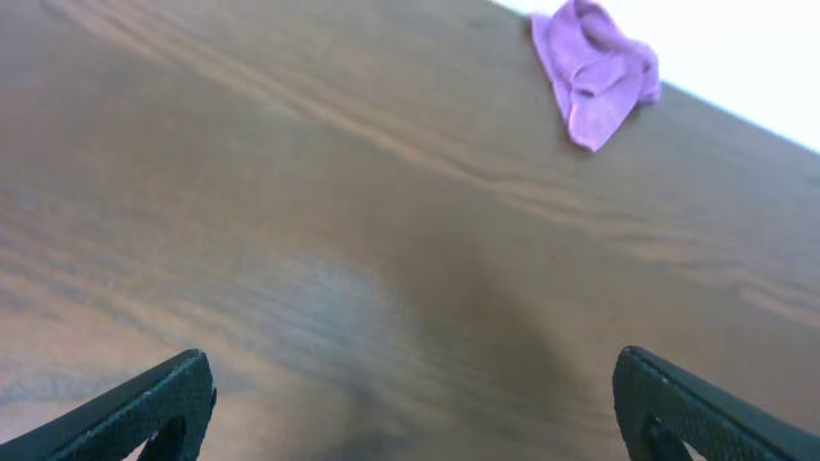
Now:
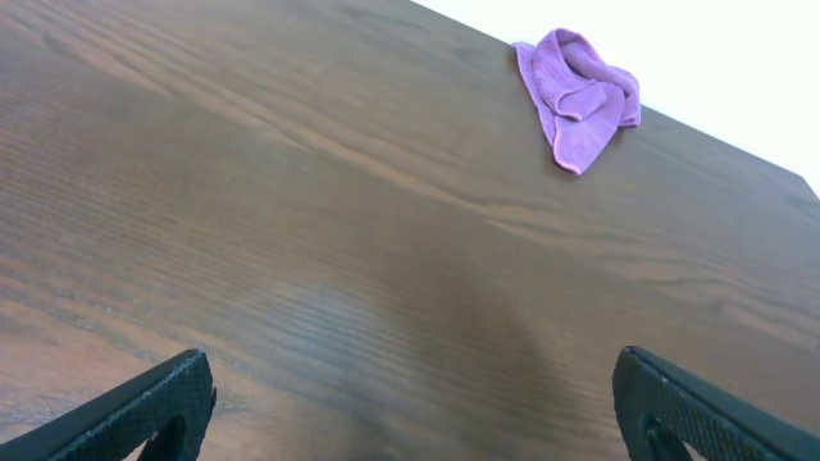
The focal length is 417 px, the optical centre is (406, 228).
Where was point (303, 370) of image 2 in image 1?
[309, 348]
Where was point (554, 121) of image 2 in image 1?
[569, 95]
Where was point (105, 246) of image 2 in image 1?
[106, 219]
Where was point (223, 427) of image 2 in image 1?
[228, 404]
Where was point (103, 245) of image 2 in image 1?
[104, 218]
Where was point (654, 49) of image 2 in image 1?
[676, 20]
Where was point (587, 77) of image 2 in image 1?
[605, 50]
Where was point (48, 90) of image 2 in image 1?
[44, 56]
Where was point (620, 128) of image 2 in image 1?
[638, 104]
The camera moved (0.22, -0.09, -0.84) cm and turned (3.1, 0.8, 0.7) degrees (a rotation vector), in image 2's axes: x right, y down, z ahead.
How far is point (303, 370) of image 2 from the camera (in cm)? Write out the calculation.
Same point in image 1: (309, 348)
Lens distortion: small
Corrected for the turn = (309, 348) rotated by (-3.1, -0.8, -0.7) degrees = (303, 375)
Disparity in y = 375 - 370 = 5 px, too small to triangulate
Depth by eye ~ 21.2 cm
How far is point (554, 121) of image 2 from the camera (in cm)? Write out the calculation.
Same point in image 1: (569, 95)
Lens distortion: small
Corrected for the turn = (569, 95) rotated by (-3.1, -0.8, -0.7) degrees = (558, 118)
Disparity in x = 558 - 554 = 4 px, too small to triangulate
Depth by eye ~ 44.4 cm
